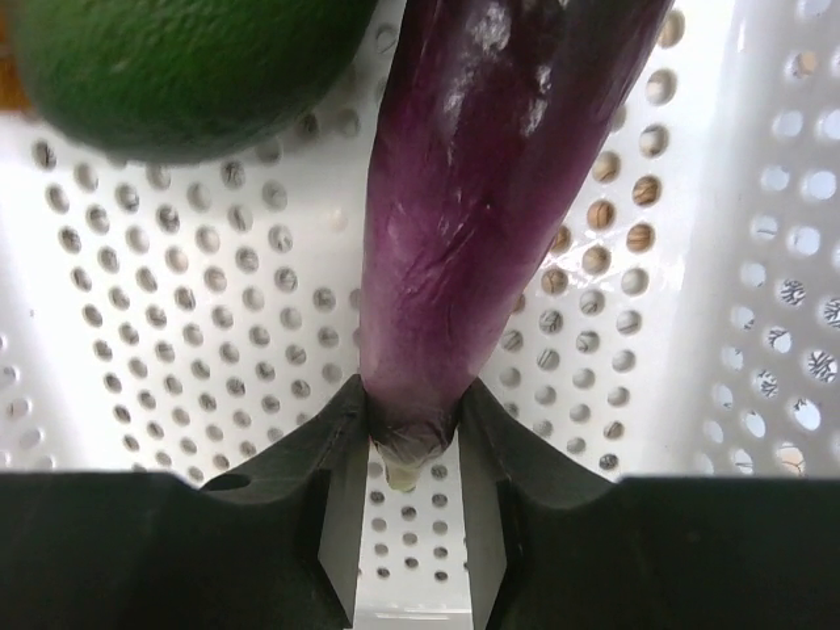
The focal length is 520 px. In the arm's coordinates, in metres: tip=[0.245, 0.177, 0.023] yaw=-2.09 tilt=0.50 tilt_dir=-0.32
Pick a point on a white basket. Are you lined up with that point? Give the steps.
White basket: at (179, 309)
Spot straight below the gripper: (415, 387)
Offset right in the picture ≈ -0.072 m
Offset up in the picture ≈ 0.019 m
Picture right, in the arm's axes = (cos(yaw), sin(yaw)) = (cos(-2.09), sin(-2.09)) = (-0.496, -0.868)
Picture up, in the arm's axes = (-sin(yaw), cos(yaw)) = (0.868, -0.496)
Move = offset right × picture right + offset up × picture up = -0.072 × (-0.496, -0.868) + 0.019 × (0.868, -0.496) = (0.052, 0.053) m
Target = tip + move = (0.245, 0.177) + (0.052, 0.053) = (0.297, 0.230) m
Length of the move = √(0.052² + 0.053²) = 0.074 m
Lined up (within 0.02 m)? 0.074 ≥ 0.02, so no
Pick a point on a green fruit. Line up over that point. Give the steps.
Green fruit: at (171, 82)
Spot straight below the gripper: (415, 387)
Offset right in the picture ≈ -0.034 m
Offset up in the picture ≈ 0.077 m
Picture right, in the arm's axes = (cos(yaw), sin(yaw)) = (cos(-2.09), sin(-2.09)) = (-0.496, -0.868)
Picture up, in the arm's axes = (-sin(yaw), cos(yaw)) = (0.868, -0.496)
Move = offset right × picture right + offset up × picture up = -0.034 × (-0.496, -0.868) + 0.077 × (0.868, -0.496) = (0.084, -0.009) m
Target = tip + move = (0.245, 0.177) + (0.084, -0.009) = (0.329, 0.168) m
Length of the move = √(0.084² + (-0.009)²) = 0.084 m
Lined up already (within 0.02 m)? 0.084 ≥ 0.02, so no
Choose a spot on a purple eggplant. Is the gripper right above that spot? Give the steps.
Purple eggplant: at (505, 91)
Spot straight below the gripper: (415, 387)
Offset right in the picture ≈ 0.020 m
Offset up in the picture ≈ 0.076 m
Picture right, in the arm's axes = (cos(yaw), sin(yaw)) = (cos(-2.09), sin(-2.09)) = (-0.496, -0.868)
Picture up, in the arm's axes = (-sin(yaw), cos(yaw)) = (0.868, -0.496)
Move = offset right × picture right + offset up × picture up = 0.020 × (-0.496, -0.868) + 0.076 × (0.868, -0.496) = (0.056, -0.055) m
Target = tip + move = (0.245, 0.177) + (0.056, -0.055) = (0.301, 0.122) m
Length of the move = √(0.056² + (-0.055)²) = 0.078 m
Lined up (within 0.02 m)? 0.078 ≥ 0.02, so no
